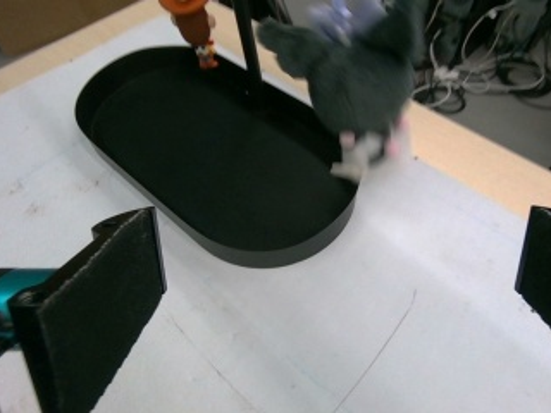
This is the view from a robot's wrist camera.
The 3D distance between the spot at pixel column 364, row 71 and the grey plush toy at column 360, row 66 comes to 0.4 cm.
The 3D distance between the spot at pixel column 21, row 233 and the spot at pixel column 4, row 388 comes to 12.3 cm.
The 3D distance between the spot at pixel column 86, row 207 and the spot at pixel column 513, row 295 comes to 34.7 cm.
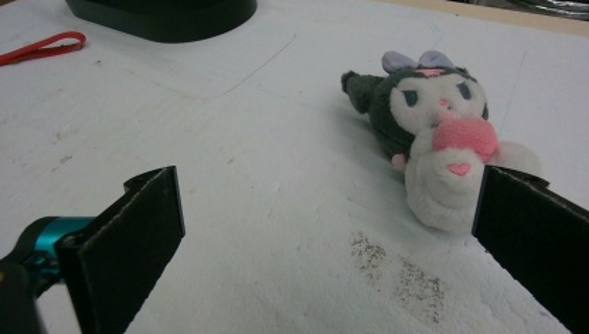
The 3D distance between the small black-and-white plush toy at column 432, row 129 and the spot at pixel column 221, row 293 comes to 13.2 cm.
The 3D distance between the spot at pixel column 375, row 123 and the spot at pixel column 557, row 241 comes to 12.5 cm.
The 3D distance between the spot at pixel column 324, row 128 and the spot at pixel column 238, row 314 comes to 13.5 cm.
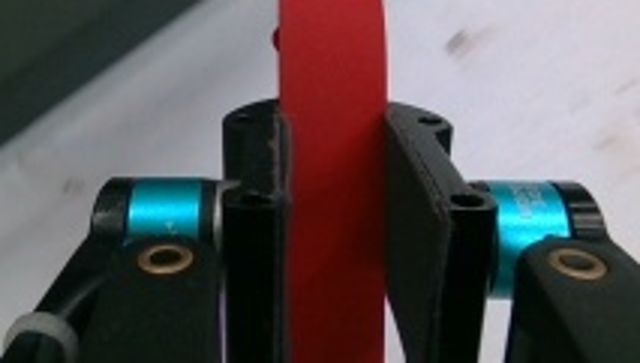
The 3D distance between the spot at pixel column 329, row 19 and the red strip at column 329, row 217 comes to 3.0 cm.
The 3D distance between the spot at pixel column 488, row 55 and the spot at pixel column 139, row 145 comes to 10.3 cm.
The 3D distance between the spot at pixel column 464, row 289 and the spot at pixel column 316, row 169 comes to 2.9 cm.
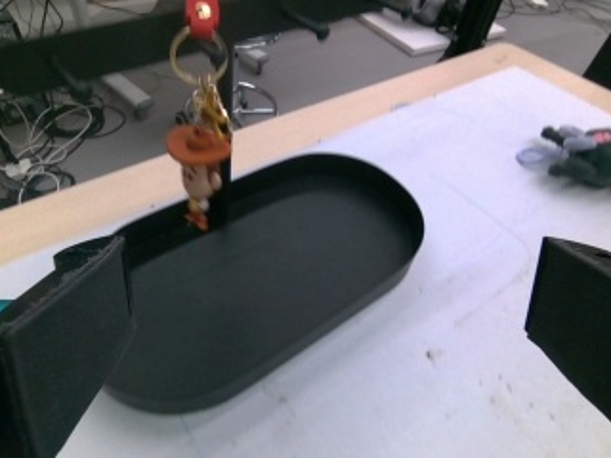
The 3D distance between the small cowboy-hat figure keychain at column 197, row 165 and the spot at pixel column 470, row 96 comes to 46.2 cm.
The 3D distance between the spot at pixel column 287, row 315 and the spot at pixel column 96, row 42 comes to 21.7 cm.
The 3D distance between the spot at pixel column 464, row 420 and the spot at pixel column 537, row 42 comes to 271.3 cm.
